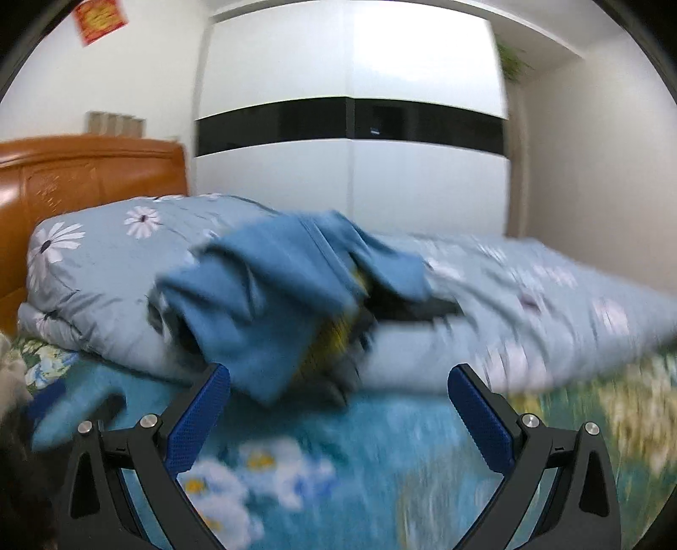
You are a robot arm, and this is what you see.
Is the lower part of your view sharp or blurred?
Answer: Blurred, as if by motion
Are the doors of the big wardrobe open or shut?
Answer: The wardrobe doors are shut.
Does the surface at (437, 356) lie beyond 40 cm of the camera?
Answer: No
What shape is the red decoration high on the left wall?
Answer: Roughly square or diamond-shaped
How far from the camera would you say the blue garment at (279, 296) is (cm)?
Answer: 19.8 cm
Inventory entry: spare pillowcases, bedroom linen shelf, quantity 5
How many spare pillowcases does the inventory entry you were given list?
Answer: The entry lists 5 spare pillowcases.
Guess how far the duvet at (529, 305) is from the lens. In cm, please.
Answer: 37.2 cm
